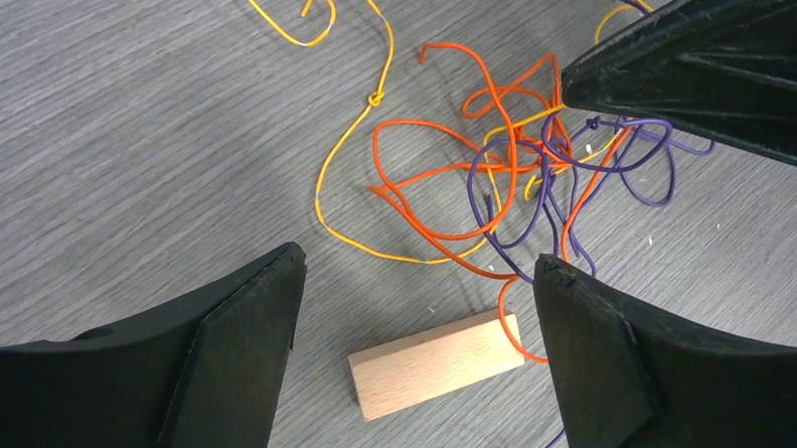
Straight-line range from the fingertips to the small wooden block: 58 mm.
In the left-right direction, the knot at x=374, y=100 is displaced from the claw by 19 mm left.
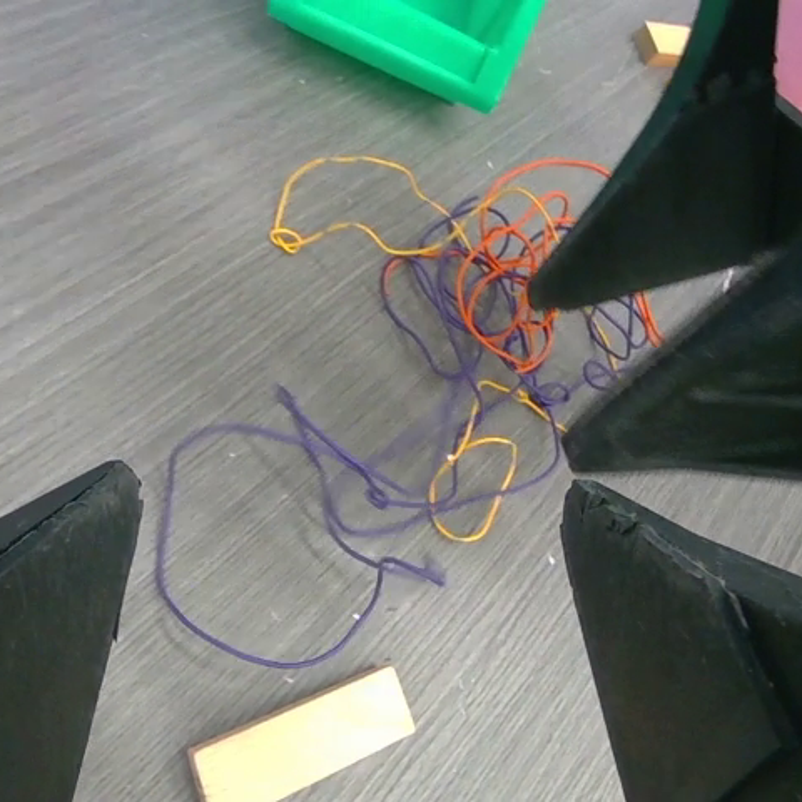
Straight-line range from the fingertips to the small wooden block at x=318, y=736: 133 mm.
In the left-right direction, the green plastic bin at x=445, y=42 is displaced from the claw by 43 mm right.
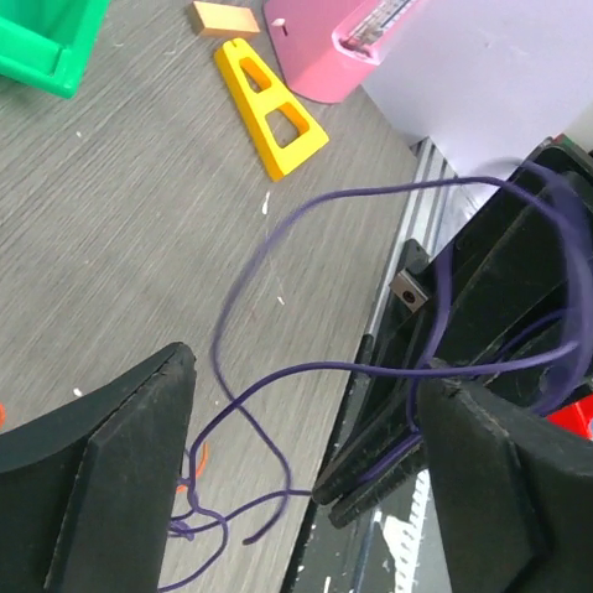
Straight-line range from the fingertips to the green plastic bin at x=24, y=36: 276 mm.
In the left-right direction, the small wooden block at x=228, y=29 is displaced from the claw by 75 mm left.
